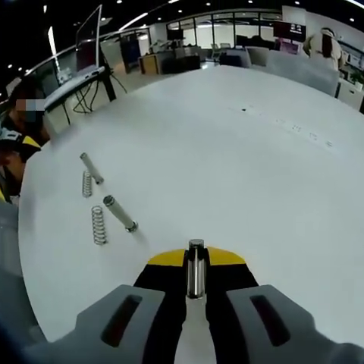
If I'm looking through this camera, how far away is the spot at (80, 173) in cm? 27.1 cm, roughly.
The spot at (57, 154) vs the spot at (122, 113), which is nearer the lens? Closer: the spot at (57, 154)
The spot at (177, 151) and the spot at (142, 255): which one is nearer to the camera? The spot at (142, 255) is nearer.
